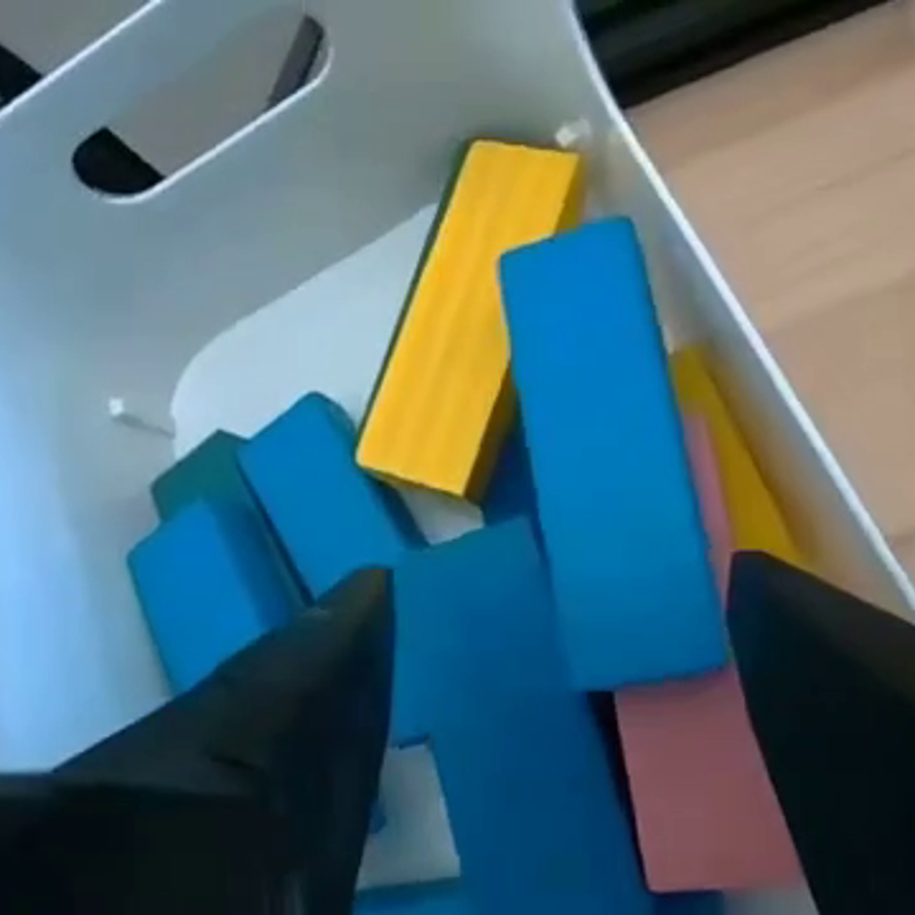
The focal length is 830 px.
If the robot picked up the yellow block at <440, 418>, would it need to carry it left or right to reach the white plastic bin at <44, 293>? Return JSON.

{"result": "left"}

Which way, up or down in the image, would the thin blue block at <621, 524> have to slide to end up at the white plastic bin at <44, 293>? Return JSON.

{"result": "up"}

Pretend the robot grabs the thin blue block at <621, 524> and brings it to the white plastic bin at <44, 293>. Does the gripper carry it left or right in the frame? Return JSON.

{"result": "left"}

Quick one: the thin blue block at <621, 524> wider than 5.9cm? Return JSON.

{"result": false}

